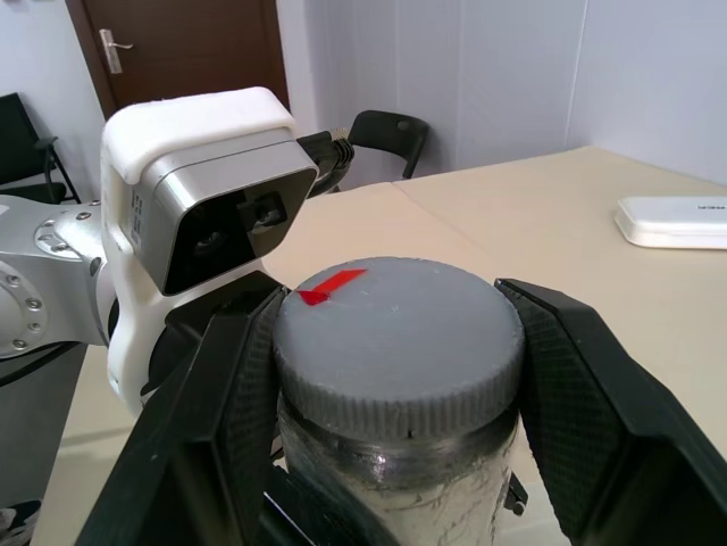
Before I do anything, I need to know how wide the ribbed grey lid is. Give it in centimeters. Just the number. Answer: 4
